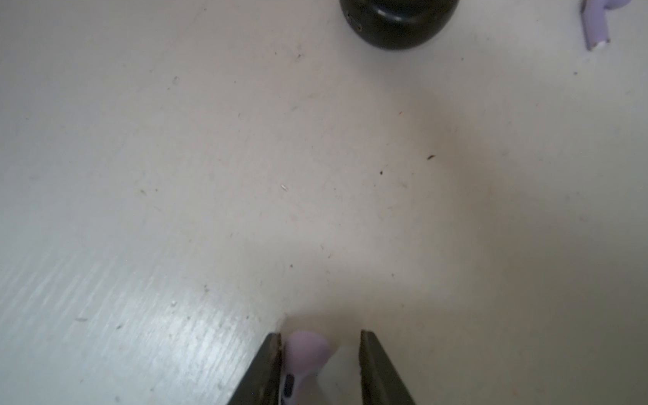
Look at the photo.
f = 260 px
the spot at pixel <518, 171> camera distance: 10.8 centimetres.
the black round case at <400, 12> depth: 9.7 centimetres.
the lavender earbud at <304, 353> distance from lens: 9.6 centimetres.
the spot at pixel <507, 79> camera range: 11.2 centimetres.
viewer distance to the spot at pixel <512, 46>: 11.4 centimetres.
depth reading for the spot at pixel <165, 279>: 9.9 centimetres.
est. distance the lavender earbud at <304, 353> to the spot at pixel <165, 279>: 5.9 centimetres.
